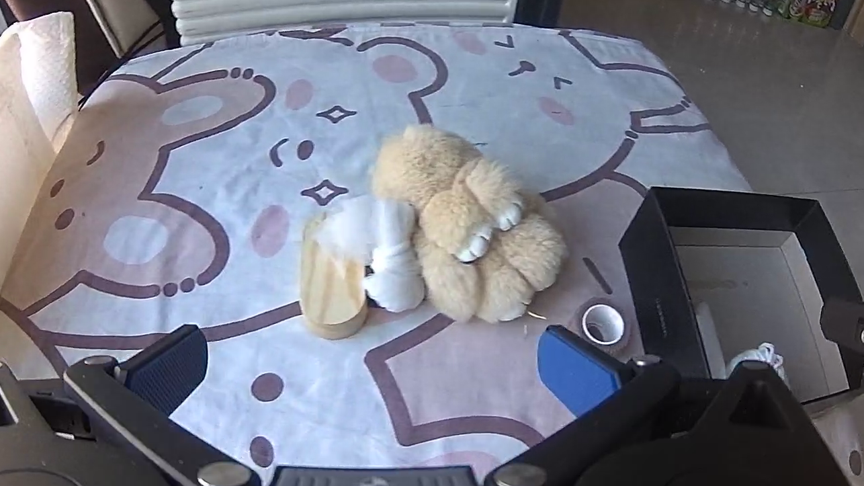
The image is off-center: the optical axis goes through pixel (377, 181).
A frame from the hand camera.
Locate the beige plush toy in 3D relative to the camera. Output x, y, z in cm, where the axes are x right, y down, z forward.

(7.5, 2.2, 31.9)

